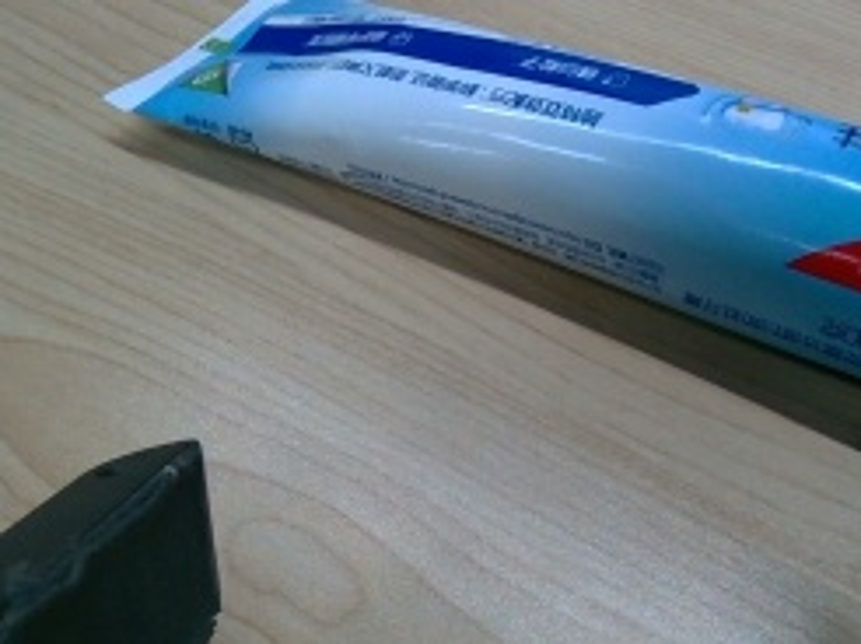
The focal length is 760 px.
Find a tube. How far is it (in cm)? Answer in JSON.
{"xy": [652, 183], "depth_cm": 12.2}
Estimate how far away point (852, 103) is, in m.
0.177
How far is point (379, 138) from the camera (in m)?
0.141
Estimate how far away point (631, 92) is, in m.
0.128
